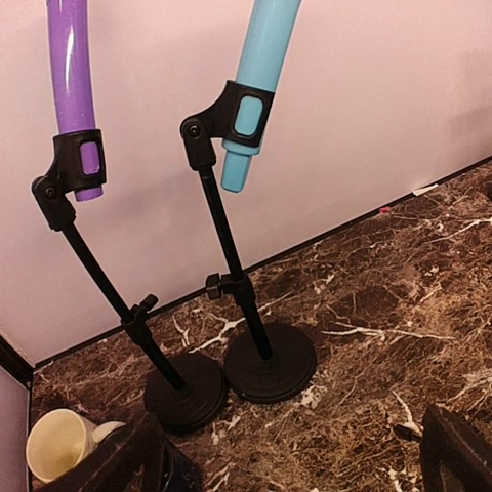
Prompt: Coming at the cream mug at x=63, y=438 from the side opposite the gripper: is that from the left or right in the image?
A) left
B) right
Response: A

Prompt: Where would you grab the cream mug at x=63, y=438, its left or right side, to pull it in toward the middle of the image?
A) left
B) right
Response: B

